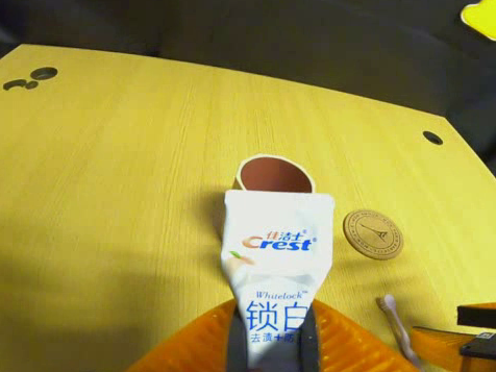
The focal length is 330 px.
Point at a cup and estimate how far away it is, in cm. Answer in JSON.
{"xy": [273, 173], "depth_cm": 34.9}
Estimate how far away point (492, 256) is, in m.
0.46
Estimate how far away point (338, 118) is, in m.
0.67
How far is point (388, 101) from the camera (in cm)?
77.7
